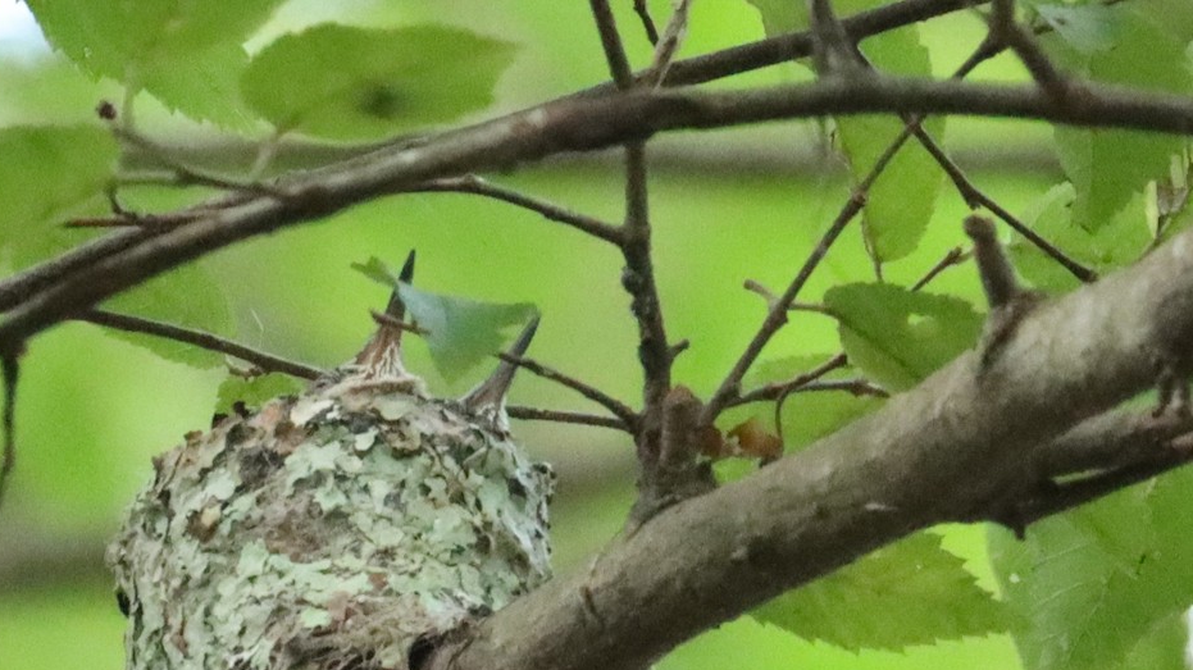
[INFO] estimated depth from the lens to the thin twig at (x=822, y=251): 25.0 centimeters.
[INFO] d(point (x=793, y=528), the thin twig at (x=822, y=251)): 3.1 centimeters.
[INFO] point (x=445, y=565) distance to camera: 30.5 centimeters.
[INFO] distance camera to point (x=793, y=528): 23.4 centimeters.
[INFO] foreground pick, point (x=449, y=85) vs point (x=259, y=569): Point (x=449, y=85).
